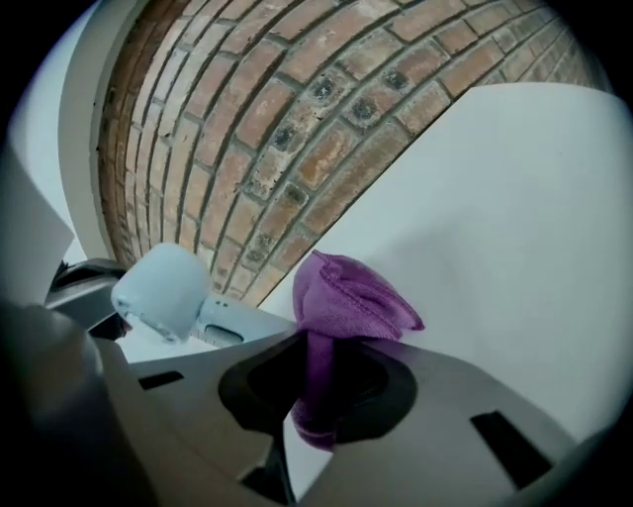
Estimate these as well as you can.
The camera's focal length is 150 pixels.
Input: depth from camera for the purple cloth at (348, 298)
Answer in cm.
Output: 9.3 centimetres.
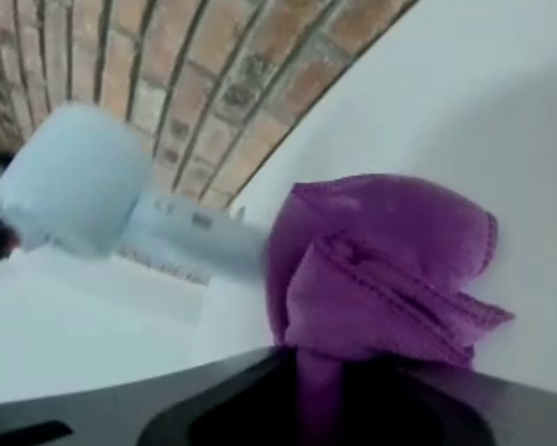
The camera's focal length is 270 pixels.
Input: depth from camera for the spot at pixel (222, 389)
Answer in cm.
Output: 7.0 centimetres.
